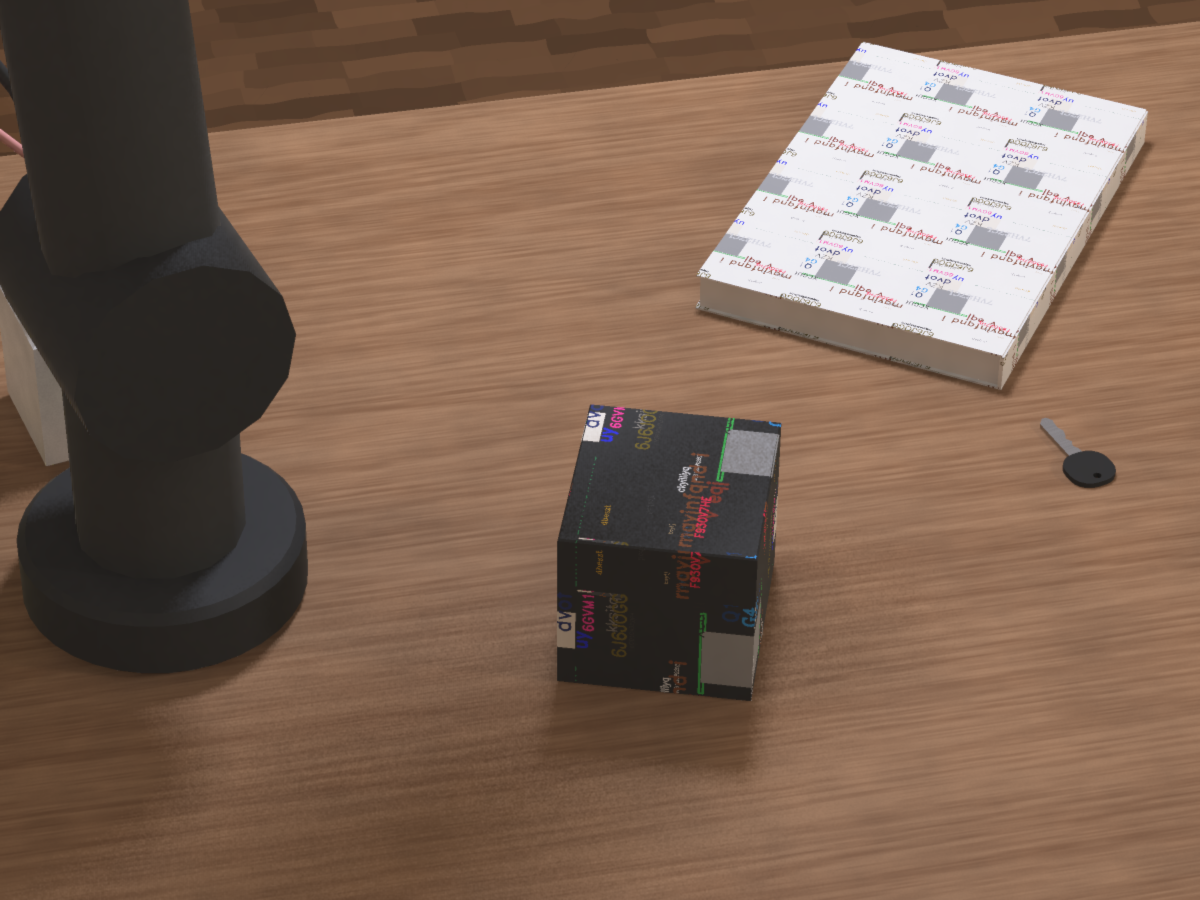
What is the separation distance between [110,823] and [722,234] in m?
0.504

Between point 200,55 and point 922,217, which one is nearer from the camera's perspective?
point 922,217

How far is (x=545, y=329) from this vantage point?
180.7cm

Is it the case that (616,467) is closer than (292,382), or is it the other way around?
(616,467)

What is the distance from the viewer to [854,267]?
1815 mm

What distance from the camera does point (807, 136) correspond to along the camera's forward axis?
1904 mm

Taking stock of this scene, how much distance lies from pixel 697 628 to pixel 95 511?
0.266 metres

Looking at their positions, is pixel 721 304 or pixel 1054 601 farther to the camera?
pixel 721 304

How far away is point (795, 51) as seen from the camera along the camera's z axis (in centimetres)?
357.4

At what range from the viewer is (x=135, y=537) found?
159.1cm

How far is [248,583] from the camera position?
5.261 ft

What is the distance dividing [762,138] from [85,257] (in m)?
0.537

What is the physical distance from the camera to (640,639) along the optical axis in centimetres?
158.5

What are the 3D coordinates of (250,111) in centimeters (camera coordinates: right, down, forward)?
(-33.1, -32.1, 348.4)

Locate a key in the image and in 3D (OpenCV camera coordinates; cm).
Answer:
[1080, 461], at (22.6, 0.5, 172.5)

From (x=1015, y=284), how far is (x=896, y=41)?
1.814 metres

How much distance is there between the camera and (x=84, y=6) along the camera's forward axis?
55.79 inches

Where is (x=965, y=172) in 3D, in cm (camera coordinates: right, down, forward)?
(18.7, -14.2, 188.0)
